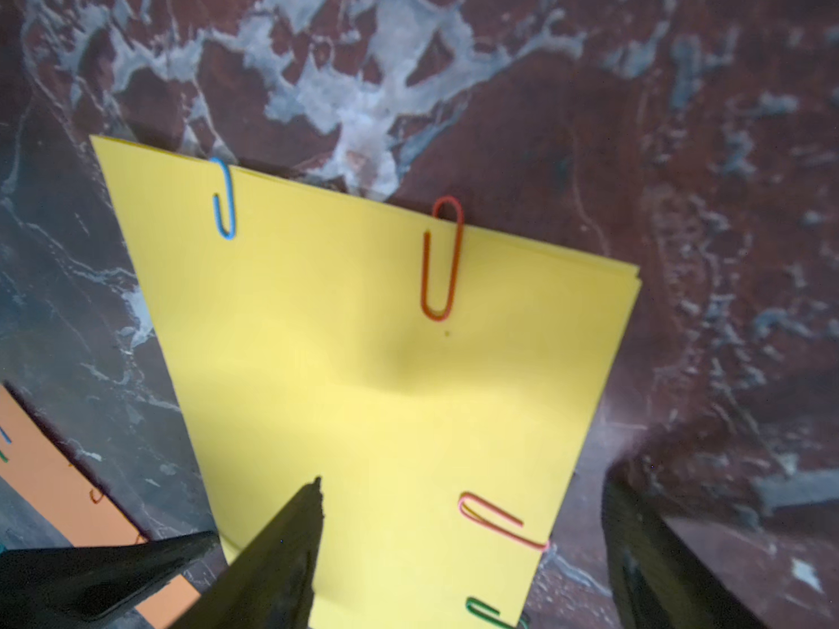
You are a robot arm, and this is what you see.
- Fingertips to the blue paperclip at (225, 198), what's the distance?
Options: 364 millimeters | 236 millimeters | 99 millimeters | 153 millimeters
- 99 millimeters
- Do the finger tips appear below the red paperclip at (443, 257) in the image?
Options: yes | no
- yes
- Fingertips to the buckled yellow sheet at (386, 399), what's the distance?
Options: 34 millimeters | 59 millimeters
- 34 millimeters
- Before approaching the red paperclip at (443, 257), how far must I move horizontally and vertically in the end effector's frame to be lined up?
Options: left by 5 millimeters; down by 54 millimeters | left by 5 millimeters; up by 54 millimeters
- left by 5 millimeters; up by 54 millimeters
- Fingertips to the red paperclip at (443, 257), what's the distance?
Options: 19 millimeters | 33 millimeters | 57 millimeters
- 57 millimeters
